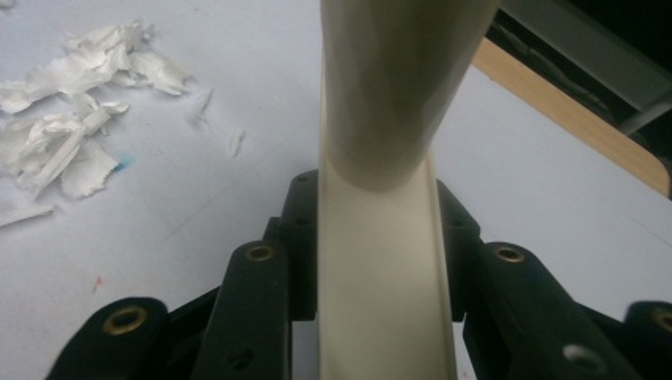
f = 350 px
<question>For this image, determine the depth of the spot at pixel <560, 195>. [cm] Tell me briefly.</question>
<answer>Looks like 25.9 cm.</answer>
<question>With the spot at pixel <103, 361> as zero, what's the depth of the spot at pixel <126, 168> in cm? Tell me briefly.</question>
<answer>12.4 cm behind.</answer>
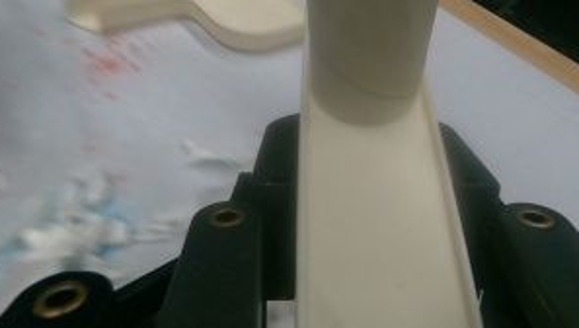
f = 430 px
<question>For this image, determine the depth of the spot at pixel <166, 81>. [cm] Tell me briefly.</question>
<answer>Looks like 29.2 cm.</answer>
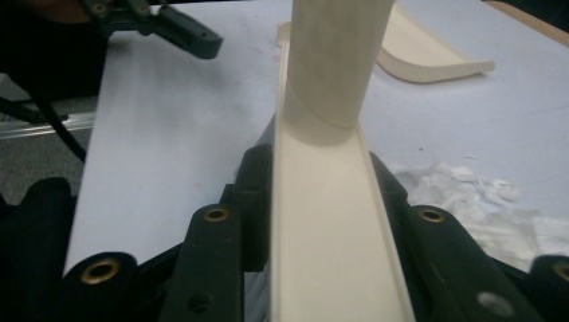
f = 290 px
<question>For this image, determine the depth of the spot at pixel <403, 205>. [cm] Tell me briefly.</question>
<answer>Looks like 7.8 cm.</answer>
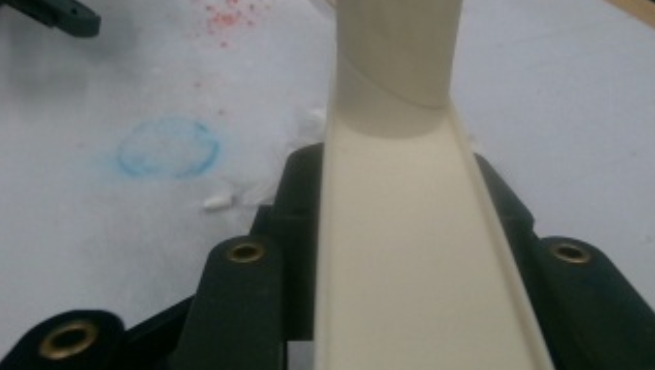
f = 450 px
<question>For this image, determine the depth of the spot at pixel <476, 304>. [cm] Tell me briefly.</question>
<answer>Looks like 6.7 cm.</answer>
